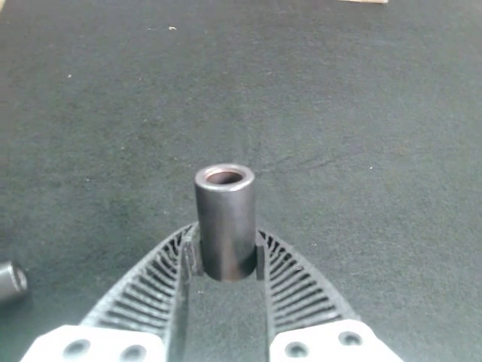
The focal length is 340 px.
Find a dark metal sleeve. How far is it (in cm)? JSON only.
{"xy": [224, 218], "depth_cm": 11.0}
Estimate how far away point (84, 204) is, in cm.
18.8
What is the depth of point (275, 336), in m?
0.08
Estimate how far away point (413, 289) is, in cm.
19.7
